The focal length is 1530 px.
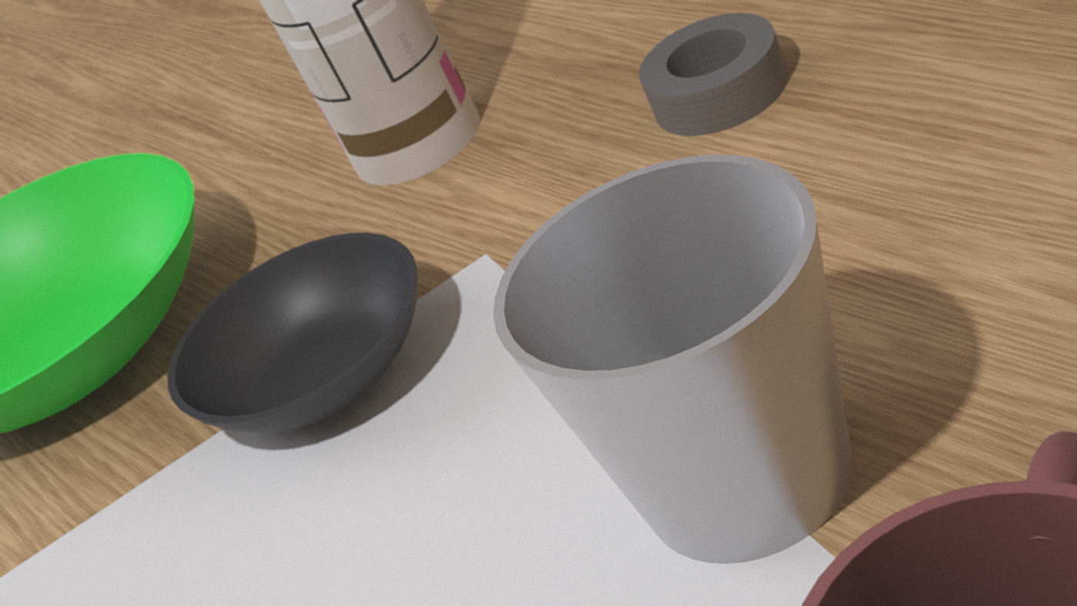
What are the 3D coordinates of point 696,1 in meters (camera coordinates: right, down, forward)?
(0.069, -0.131, 0.663)

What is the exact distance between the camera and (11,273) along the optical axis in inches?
26.78

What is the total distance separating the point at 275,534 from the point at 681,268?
165 mm

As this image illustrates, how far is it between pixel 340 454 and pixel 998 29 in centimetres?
28.1

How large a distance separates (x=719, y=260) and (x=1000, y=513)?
0.503ft

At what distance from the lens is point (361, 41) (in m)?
0.602

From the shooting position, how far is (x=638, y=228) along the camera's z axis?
1.390 ft

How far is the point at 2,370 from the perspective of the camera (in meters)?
0.643

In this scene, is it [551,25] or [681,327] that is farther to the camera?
[551,25]

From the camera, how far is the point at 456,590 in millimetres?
443

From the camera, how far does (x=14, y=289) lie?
678 millimetres

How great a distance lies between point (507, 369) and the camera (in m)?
0.514

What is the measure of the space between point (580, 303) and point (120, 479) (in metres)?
0.219

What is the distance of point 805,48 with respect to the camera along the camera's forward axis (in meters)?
0.598

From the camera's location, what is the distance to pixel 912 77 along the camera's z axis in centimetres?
55.4

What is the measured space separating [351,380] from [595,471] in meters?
0.094

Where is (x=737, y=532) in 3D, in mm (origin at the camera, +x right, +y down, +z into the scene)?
(52, 60, 399)

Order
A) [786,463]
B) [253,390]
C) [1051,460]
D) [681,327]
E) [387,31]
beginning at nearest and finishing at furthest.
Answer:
[1051,460], [786,463], [681,327], [253,390], [387,31]

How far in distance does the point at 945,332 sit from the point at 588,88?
0.239m

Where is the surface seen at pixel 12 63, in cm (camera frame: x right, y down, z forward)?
(-32.7, -14.9, 95.0)

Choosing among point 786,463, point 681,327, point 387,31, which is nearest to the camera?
point 786,463
